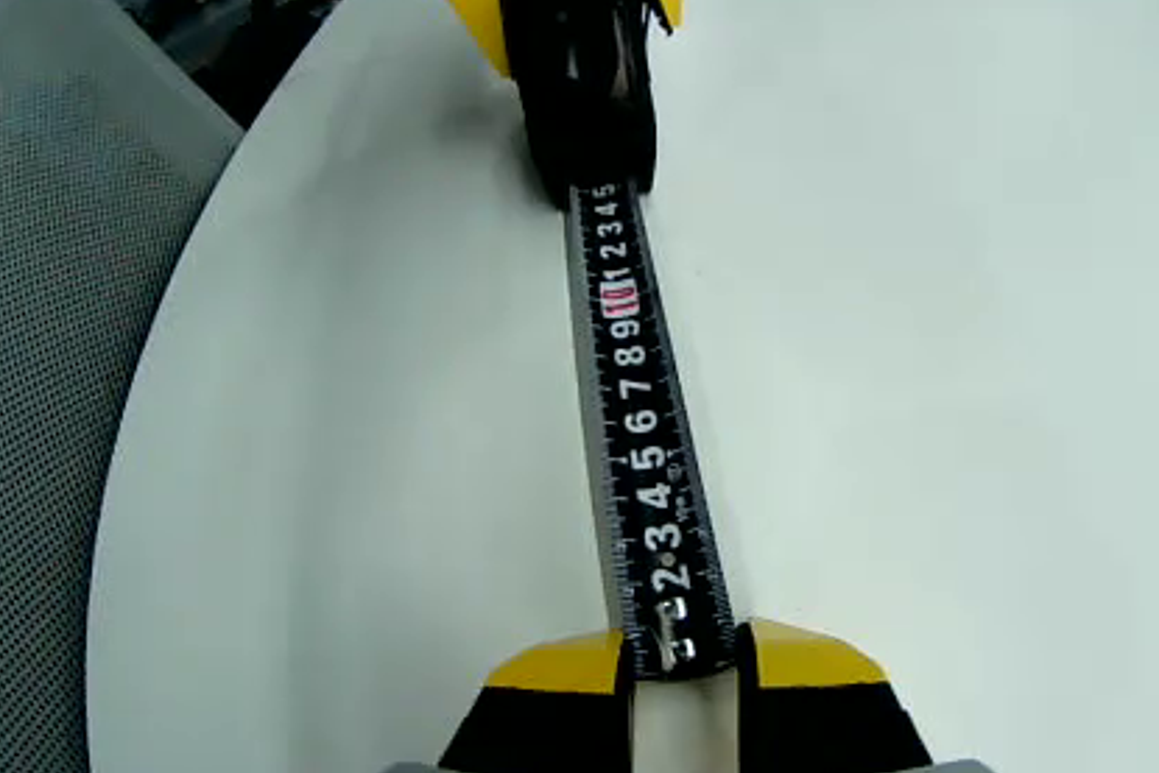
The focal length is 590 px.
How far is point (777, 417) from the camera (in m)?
0.156
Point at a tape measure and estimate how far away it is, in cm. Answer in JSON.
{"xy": [666, 576], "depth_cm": 11.9}
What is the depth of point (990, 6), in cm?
32.0
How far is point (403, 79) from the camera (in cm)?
28.4
